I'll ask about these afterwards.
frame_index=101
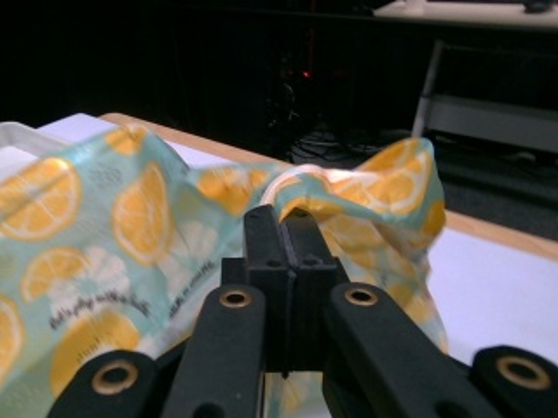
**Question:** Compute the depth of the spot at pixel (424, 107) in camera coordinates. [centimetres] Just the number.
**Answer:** 161

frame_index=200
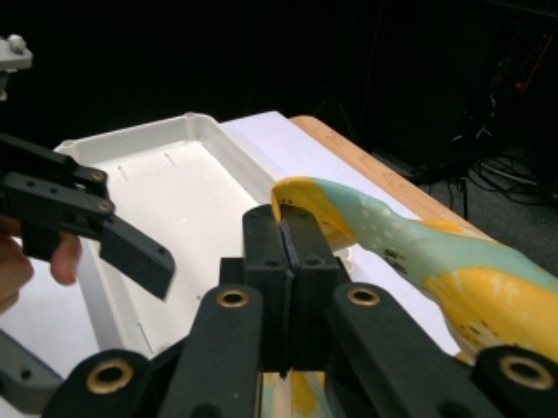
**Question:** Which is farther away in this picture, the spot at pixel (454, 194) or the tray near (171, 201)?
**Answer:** spot at pixel (454, 194)

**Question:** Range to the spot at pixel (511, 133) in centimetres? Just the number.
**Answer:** 189

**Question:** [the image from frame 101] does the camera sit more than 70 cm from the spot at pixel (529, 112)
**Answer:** Yes.

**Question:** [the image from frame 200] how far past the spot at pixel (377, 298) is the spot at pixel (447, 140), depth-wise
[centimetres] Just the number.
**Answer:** 152

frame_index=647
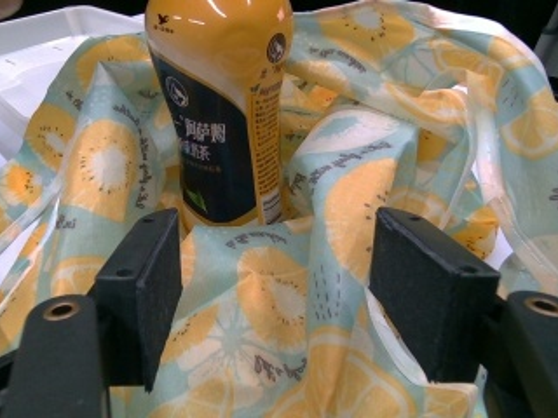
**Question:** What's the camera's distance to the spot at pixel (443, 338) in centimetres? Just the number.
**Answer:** 7

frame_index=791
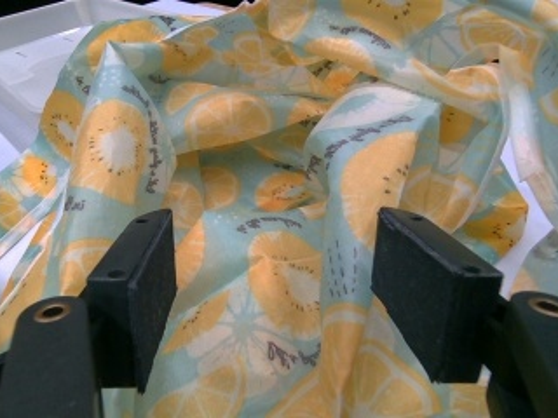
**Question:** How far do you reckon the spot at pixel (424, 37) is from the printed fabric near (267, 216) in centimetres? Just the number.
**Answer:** 11

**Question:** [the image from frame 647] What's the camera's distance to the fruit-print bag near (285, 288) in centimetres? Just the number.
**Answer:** 15

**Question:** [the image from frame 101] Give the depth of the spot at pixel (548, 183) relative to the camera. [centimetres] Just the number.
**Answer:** 171

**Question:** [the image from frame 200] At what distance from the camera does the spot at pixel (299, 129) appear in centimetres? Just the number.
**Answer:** 58

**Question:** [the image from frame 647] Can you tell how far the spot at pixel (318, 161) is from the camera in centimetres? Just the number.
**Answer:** 13

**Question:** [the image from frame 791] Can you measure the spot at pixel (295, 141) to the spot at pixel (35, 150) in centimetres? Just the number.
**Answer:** 17

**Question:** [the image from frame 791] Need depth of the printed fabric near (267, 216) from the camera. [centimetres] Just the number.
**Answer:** 16

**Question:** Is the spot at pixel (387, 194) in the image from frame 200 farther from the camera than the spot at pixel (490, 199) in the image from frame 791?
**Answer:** Yes.

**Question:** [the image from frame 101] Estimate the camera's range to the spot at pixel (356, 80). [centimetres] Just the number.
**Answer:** 164

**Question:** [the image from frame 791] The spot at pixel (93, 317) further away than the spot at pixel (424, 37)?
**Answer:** No.

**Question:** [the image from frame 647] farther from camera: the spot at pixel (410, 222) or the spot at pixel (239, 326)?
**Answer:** spot at pixel (239, 326)

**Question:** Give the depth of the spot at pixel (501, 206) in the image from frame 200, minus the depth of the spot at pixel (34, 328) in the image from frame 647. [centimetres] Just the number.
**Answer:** 158

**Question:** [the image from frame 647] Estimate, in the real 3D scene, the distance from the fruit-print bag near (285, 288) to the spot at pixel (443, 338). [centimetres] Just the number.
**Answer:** 9

